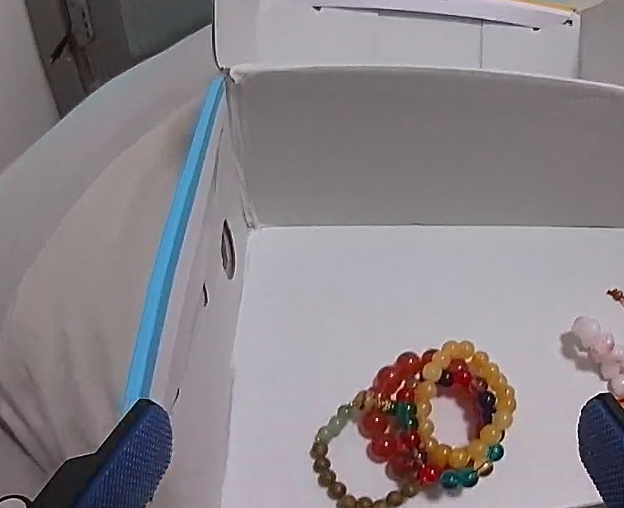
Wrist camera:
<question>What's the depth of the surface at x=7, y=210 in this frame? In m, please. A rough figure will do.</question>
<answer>0.40</answer>
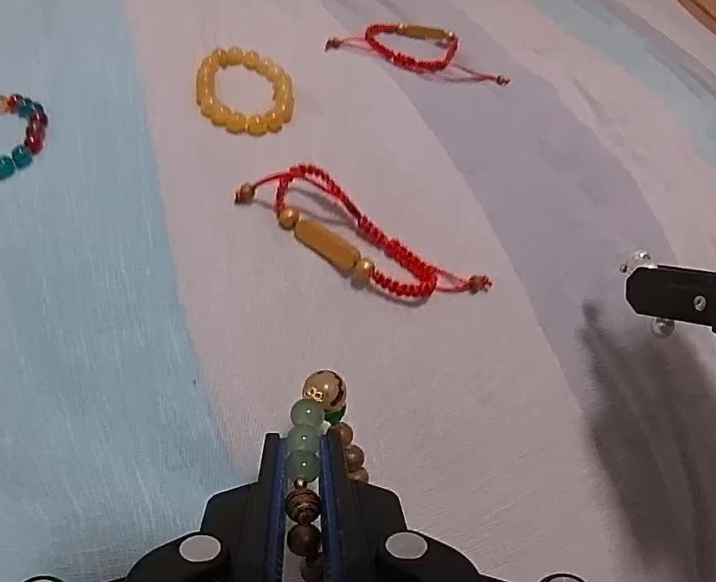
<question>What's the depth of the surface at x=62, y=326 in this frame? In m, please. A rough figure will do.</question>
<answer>0.16</answer>
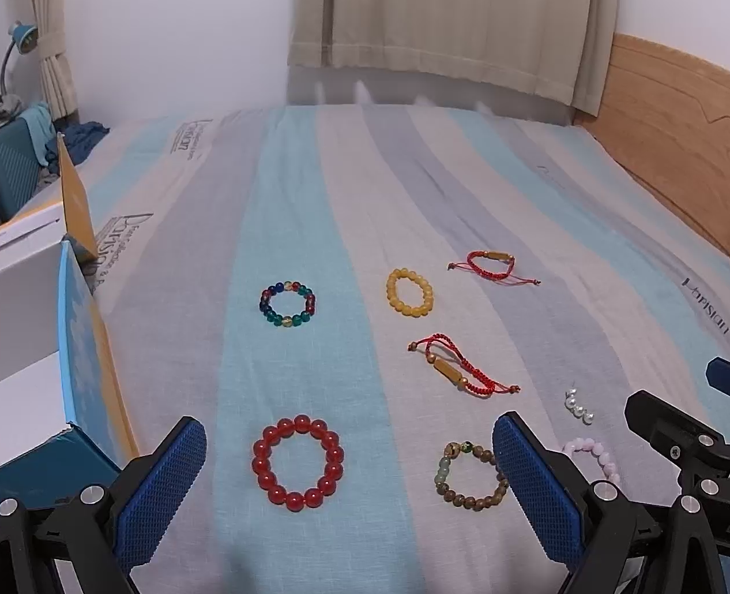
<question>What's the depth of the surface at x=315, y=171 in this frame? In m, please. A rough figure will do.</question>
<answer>0.70</answer>
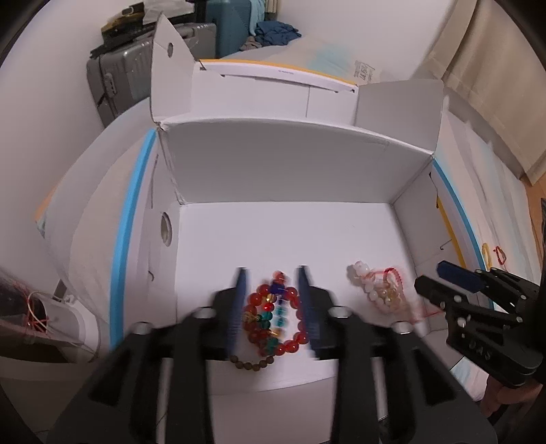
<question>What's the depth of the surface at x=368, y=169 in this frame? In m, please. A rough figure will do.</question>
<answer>0.24</answer>
